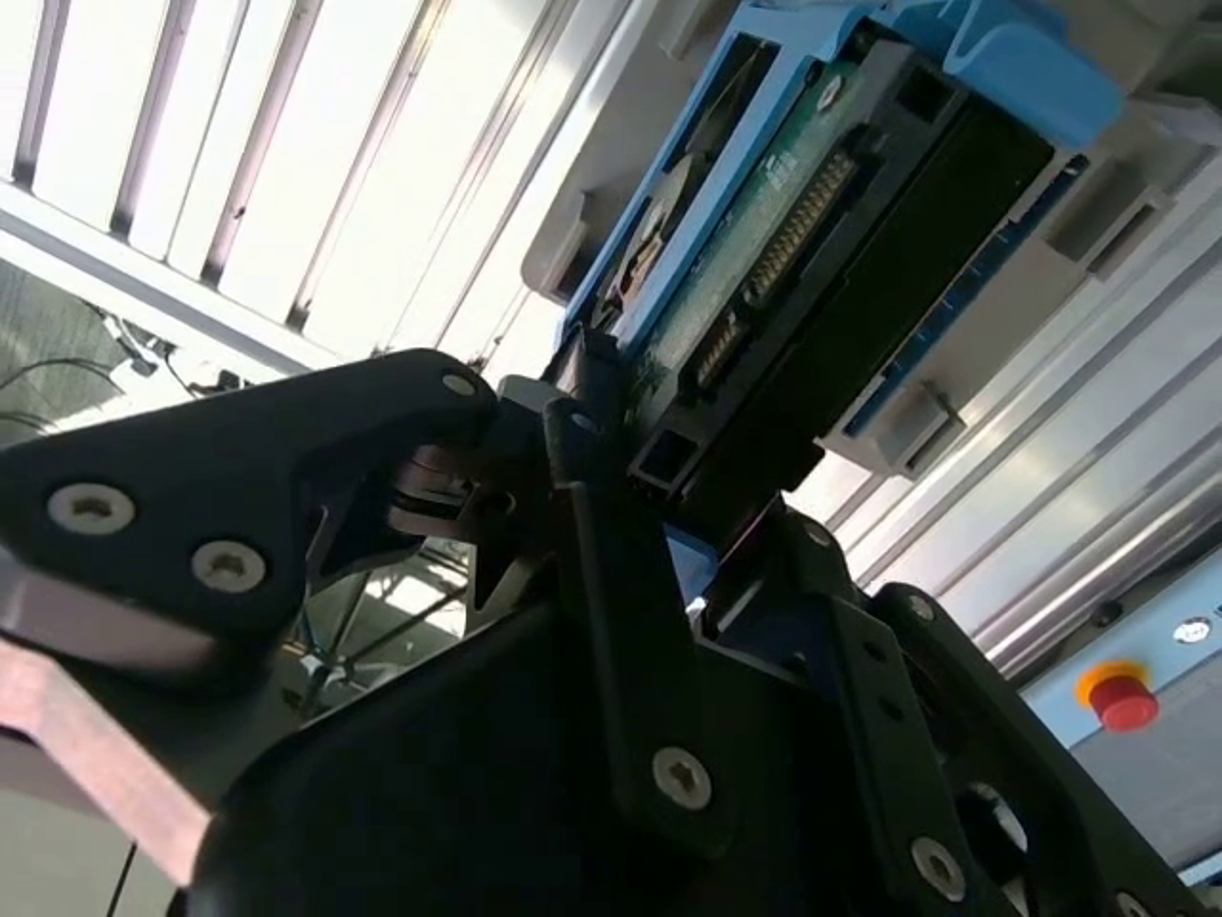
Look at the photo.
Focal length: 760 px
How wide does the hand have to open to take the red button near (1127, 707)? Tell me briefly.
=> It measures about 1.1 inches.
